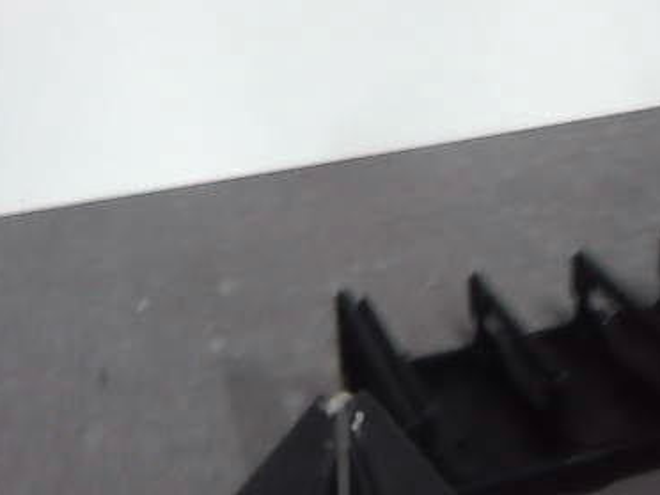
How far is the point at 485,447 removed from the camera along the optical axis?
44.7cm

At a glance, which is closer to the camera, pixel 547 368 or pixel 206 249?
pixel 547 368

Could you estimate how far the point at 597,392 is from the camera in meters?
0.472

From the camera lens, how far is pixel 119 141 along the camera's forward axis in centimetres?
74.5

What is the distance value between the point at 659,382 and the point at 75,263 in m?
0.449

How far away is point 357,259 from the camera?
0.635 meters

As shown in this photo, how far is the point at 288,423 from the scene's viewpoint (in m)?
0.482

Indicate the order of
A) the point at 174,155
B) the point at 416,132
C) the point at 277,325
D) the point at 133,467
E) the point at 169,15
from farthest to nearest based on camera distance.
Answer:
the point at 416,132, the point at 174,155, the point at 169,15, the point at 277,325, the point at 133,467

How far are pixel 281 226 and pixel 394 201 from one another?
105mm

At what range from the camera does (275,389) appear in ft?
1.668

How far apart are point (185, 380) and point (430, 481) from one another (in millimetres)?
446

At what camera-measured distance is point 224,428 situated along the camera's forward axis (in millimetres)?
483

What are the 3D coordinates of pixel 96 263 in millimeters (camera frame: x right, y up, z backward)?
(-190, -13, -660)

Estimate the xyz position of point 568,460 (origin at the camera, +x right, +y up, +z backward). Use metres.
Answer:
(0.122, -0.109, -0.413)

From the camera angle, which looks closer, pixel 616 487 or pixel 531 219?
pixel 616 487

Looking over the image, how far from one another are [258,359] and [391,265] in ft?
0.472

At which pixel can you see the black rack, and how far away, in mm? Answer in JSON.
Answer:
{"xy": [632, 359], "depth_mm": 478}

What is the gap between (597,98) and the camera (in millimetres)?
845
